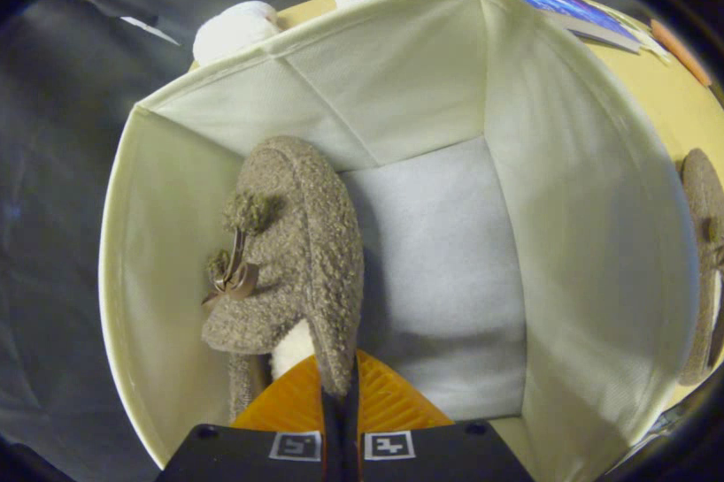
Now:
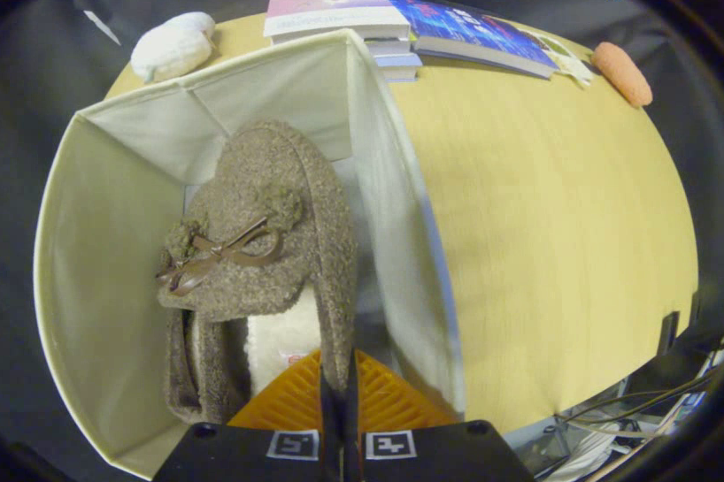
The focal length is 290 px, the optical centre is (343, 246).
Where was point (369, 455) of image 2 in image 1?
on the gripper
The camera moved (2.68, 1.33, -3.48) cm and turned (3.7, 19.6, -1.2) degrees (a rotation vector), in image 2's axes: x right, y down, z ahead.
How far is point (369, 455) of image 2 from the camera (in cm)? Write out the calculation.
In image 1: it moves with the camera, so can't triangulate
Estimated depth ≈ 5.5 cm
